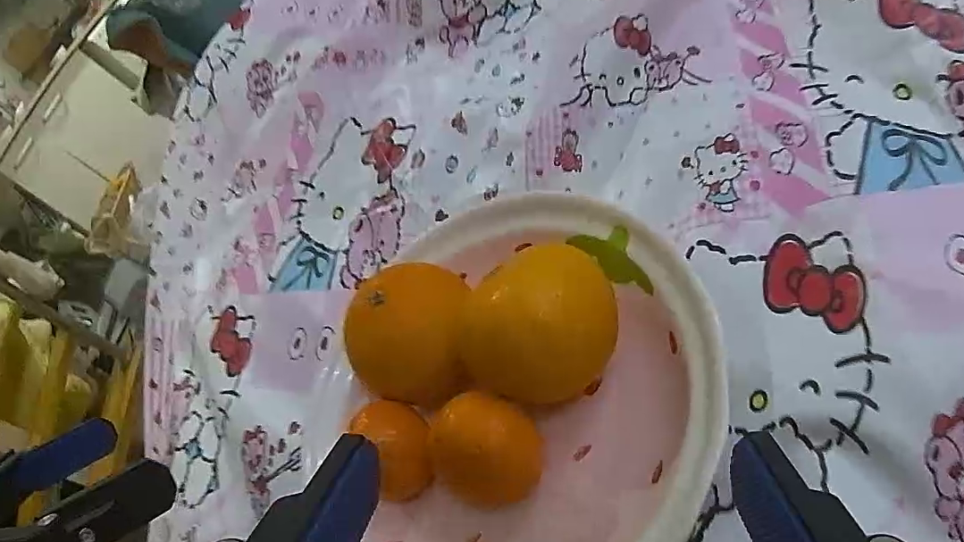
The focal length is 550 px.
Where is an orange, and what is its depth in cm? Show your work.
Location: (540, 324)
Edges: (540, 244), (540, 408)
Size in the image = 408 - 244 = 164 px
Actual size ≈ 6.1 cm
Distance from the camera = focal length × actual size / size in the image = 550 × 6.1 / 164 = 20.5 cm
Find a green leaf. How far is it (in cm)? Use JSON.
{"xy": [618, 257], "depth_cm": 22.1}
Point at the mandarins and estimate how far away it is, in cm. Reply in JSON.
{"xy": [486, 449], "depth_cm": 19.1}
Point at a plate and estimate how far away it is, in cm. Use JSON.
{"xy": [703, 329], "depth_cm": 18.3}
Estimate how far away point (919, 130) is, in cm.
18.2
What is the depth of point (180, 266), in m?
0.402
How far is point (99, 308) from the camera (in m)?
1.645
